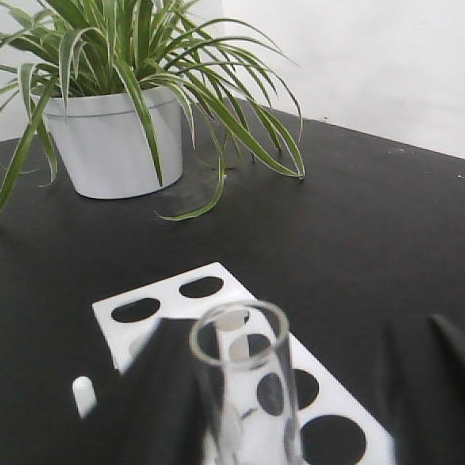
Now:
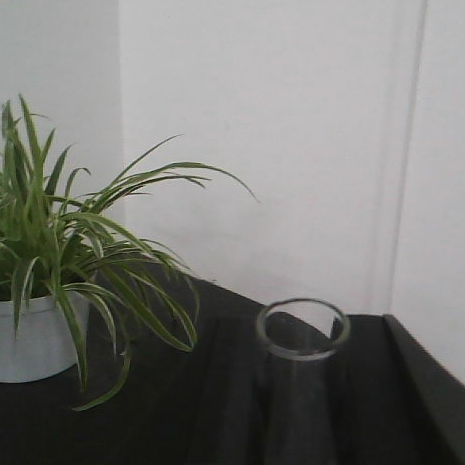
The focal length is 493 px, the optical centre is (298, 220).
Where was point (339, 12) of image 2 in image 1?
out of view
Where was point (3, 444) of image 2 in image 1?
[85, 246]
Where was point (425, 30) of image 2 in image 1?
out of view
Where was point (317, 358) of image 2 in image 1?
moved
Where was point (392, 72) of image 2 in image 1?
out of view
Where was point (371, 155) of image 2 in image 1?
out of view
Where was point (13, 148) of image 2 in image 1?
out of view
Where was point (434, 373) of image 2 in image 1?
on the gripper
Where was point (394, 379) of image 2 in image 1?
on the gripper
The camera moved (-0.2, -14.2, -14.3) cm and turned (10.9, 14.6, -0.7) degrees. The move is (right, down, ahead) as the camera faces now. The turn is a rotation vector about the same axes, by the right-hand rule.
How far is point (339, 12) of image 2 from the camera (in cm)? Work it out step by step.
Same point in image 1: out of view, so can't triangulate
Depth ≈ 75.7 cm
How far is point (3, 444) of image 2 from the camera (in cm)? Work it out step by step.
Same point in image 1: (85, 246)
Lens distortion: small
Without the rotation = (85, 246) rotated by (-10.9, -14.6, 0.7) degrees = (-98, 351)
Shift in x = -98 − 3 = -101 px
Pixels from centre = -98 − 298 = -396 px
Depth = (focal length × move right − pixels from centre × move ahead) ÷ shift = (493 × (-0.2) − (-396) × (-14.3)) ÷ (-101) = (-98.6 − 5662.8) ÷ (-101) = -5761.4 ÷ (-101) = 57.0 cm
